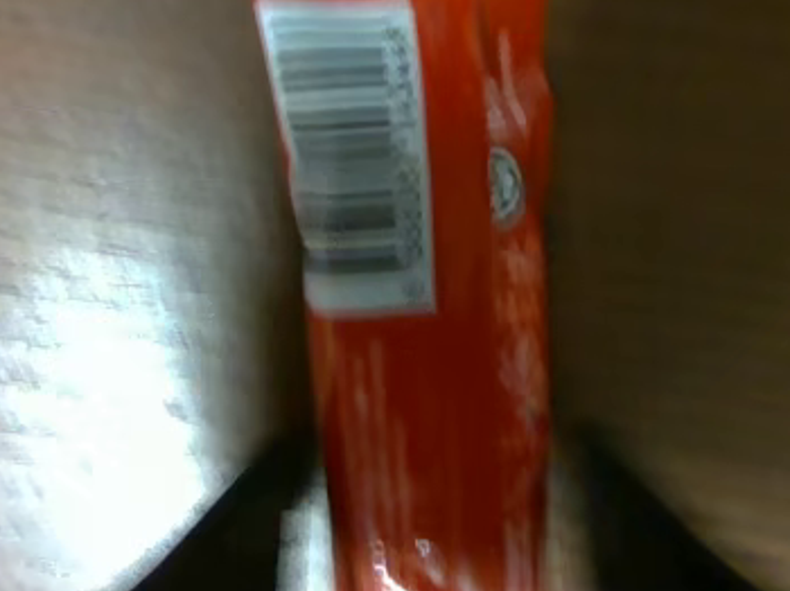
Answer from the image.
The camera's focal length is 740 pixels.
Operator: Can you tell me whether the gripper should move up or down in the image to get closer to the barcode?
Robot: up
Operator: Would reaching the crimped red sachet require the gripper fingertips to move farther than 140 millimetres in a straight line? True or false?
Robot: false
